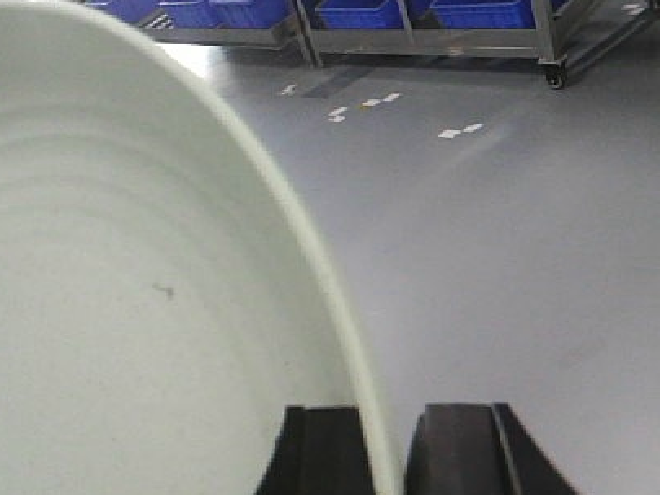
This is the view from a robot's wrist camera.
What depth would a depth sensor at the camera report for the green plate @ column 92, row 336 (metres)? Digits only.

0.178

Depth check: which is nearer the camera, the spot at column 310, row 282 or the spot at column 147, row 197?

spot at column 310, row 282

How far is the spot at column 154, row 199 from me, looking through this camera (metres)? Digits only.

0.164

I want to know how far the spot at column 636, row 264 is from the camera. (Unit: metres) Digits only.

1.762

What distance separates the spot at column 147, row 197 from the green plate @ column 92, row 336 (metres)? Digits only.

0.035

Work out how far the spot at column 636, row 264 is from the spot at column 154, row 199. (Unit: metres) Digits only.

1.752

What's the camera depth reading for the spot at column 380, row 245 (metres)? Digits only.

2.210

